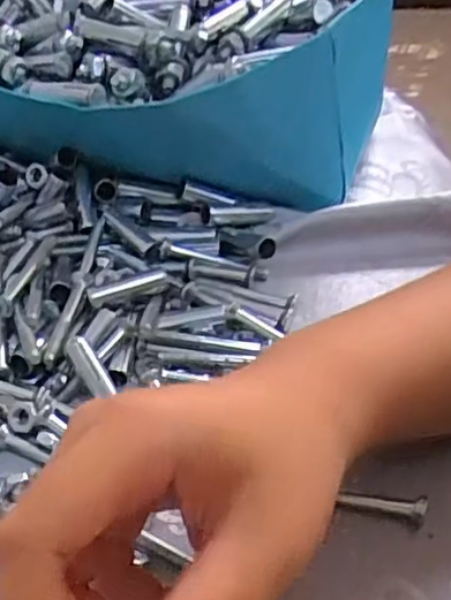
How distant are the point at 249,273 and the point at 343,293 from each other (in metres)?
0.048

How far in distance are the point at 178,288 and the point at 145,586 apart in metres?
0.175

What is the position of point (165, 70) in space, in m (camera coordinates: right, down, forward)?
(-0.032, -0.111, 0.370)

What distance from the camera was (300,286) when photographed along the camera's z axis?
377 millimetres

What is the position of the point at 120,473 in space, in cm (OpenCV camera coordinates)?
(-2.4, 3.9, 15.4)

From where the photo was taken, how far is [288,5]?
0.418 metres

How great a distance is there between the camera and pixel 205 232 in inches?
15.26

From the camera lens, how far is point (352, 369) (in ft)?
0.730

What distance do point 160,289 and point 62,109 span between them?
0.325 feet

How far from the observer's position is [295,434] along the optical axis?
0.626 feet

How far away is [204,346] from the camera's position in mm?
327

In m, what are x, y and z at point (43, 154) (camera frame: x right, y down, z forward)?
(-0.104, -0.081, 0.403)

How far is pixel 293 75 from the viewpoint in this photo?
363 millimetres

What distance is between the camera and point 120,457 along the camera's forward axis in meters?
0.156

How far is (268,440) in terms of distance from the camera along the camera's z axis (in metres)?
0.183

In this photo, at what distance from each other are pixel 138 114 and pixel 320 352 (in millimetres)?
172

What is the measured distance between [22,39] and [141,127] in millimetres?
87

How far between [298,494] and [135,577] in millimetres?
60
